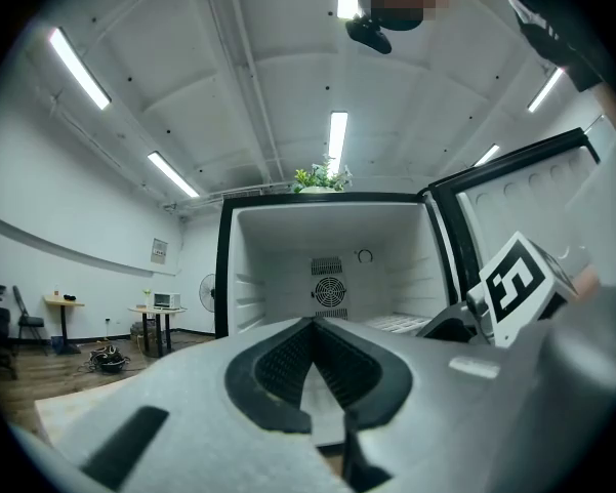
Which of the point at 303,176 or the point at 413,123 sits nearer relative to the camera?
the point at 303,176

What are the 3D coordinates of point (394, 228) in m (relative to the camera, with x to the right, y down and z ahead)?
(0.213, -0.045, 0.354)

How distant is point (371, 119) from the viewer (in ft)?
7.126

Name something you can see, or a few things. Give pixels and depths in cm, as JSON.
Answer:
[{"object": "round fan grille", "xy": [329, 290], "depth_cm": 41.8}]

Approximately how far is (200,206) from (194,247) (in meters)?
1.118

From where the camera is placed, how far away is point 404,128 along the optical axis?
2319 millimetres

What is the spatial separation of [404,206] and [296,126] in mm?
2754

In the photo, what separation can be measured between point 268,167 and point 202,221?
2.406 meters

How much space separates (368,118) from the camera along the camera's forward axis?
2156 mm

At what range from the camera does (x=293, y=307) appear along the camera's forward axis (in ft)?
1.303

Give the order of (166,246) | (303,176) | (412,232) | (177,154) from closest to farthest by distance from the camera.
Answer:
(412,232)
(303,176)
(177,154)
(166,246)

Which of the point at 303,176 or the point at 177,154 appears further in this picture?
the point at 177,154

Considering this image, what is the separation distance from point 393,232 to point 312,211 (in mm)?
241

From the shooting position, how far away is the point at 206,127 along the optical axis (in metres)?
1.818

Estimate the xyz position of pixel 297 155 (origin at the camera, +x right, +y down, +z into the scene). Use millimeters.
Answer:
(-199, -1819, 2804)

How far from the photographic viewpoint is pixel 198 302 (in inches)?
124.63

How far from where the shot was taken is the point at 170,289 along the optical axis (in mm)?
3079

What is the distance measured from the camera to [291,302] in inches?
15.78
